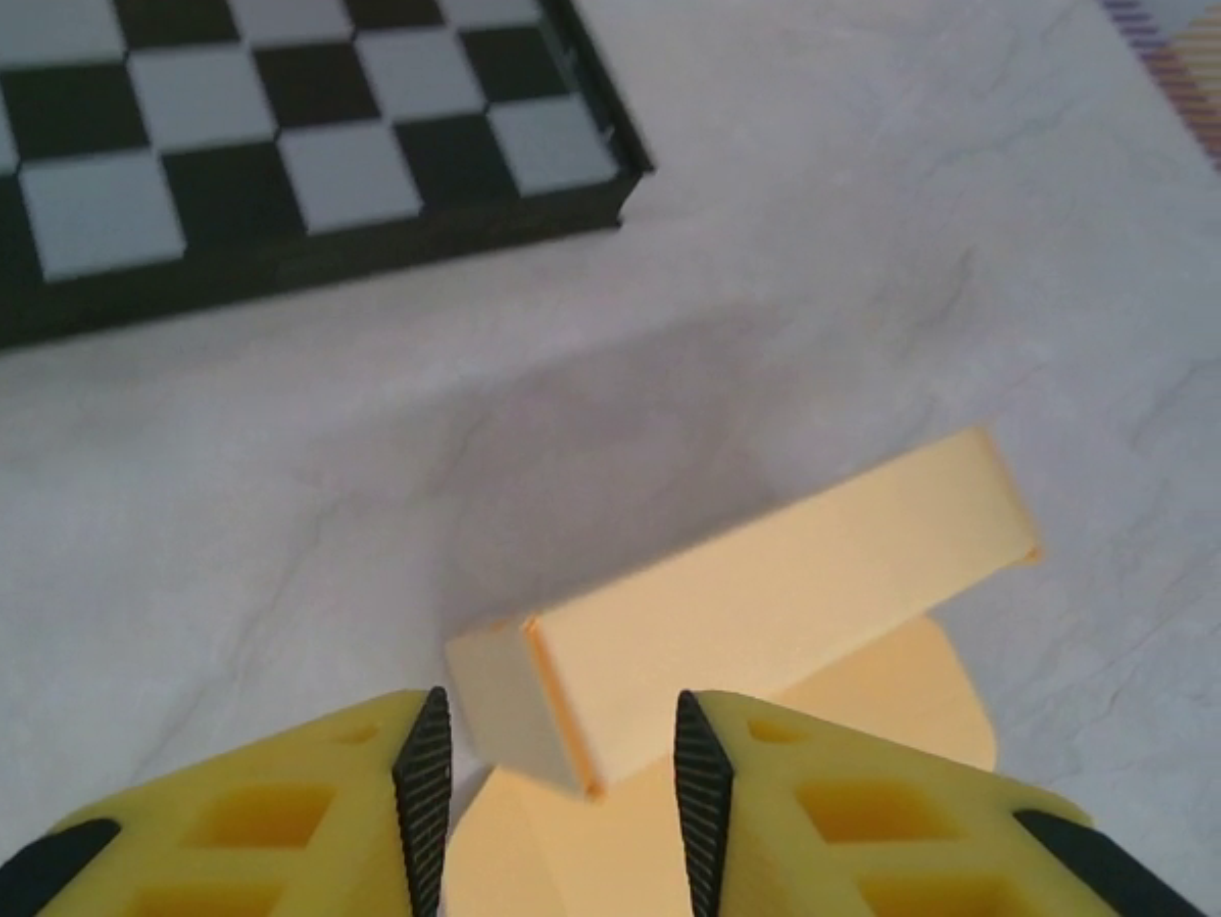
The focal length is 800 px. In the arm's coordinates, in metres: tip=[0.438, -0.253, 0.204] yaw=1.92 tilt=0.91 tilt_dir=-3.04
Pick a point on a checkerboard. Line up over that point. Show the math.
Checkerboard: at (139, 101)
Spot straight below the gripper: (386, 763)
Gap right in the image ≈ -0.103 m
Gap up in the image ≈ 0.205 m
Image right, in the arm's axes = (cos(yaw), sin(yaw)) = (cos(1.92), sin(1.92)) = (-0.342, 0.940)
Image up, in the arm's axes = (-sin(yaw), cos(yaw)) = (-0.940, -0.342)
Move = gap right × image right + gap up × image up = -0.103 × (-0.342, 0.940) + 0.205 × (-0.940, -0.342) = (-0.157, -0.167) m
New position = tip + move = (0.438, -0.253) + (-0.157, -0.167) = (0.281, -0.420) m
Length of the move = √((-0.157)² + (-0.167)²) = 0.229 m
Lined up before the move (within 0.02 m)? 0.229 ≥ 0.02, so no
